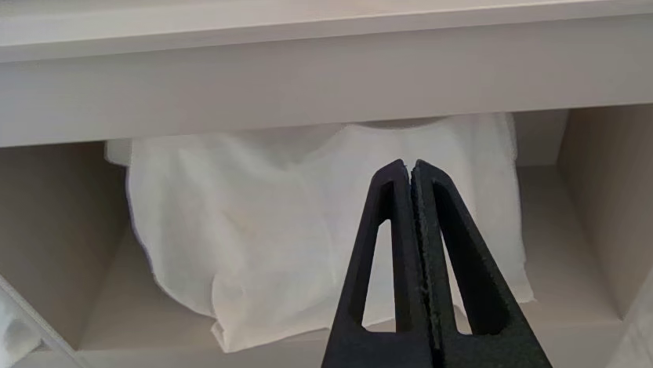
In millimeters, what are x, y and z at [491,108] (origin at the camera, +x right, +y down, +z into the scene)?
(149, -68, 451)

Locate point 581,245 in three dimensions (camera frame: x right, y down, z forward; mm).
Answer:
(418, 101, 800)

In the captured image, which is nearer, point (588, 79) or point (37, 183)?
point (588, 79)

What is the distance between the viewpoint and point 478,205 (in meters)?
0.651

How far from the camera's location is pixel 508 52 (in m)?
0.407

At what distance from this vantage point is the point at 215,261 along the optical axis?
0.741 meters

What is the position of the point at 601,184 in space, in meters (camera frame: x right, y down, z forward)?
(0.422, -0.001, 0.749)

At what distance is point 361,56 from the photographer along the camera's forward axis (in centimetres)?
41.6

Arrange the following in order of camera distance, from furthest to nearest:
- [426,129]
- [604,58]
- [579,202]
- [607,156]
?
[579,202], [607,156], [426,129], [604,58]

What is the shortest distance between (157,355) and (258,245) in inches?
10.01

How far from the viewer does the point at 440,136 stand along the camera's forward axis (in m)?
0.592

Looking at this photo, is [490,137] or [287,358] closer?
[490,137]

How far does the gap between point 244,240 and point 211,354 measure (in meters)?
0.206

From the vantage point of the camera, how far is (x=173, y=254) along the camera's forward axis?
734 mm

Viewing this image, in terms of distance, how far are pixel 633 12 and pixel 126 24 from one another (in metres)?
0.394

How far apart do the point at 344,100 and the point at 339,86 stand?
0.049ft

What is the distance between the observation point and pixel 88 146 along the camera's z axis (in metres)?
0.879

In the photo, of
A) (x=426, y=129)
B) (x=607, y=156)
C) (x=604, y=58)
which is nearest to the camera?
(x=604, y=58)

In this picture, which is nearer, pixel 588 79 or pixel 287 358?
pixel 588 79

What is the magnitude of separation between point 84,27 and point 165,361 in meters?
0.552

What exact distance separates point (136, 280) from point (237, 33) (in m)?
0.595

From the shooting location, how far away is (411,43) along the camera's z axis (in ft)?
1.329

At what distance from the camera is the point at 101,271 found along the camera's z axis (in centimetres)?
87.6
